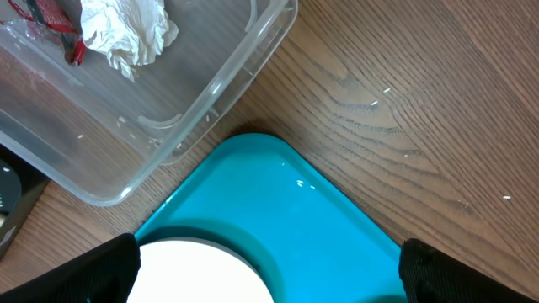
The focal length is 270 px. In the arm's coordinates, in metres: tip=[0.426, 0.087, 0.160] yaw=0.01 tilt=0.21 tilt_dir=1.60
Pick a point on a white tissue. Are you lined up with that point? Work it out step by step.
White tissue: at (130, 29)
Spot straight below the gripper: (271, 145)
Error right in the image ≈ -0.100 m
Error up in the image ≈ 0.092 m
Image right, in the arm's axes = (cos(yaw), sin(yaw)) = (cos(0.01), sin(0.01)) = (1.000, 0.010)
Image up, in the arm's axes = (-sin(yaw), cos(yaw)) = (-0.010, 1.000)
Move = error right · image right + error up · image up = -0.100 · (1.000, 0.010) + 0.092 · (-0.010, 1.000) = (-0.101, 0.091) m
New position = tip + move = (0.426, 0.087) + (-0.101, 0.091) = (0.325, 0.178) m
Length of the move = √((-0.101)² + 0.091²) = 0.136 m
Lined up (within 0.02 m)? 0.136 ≥ 0.02, so no
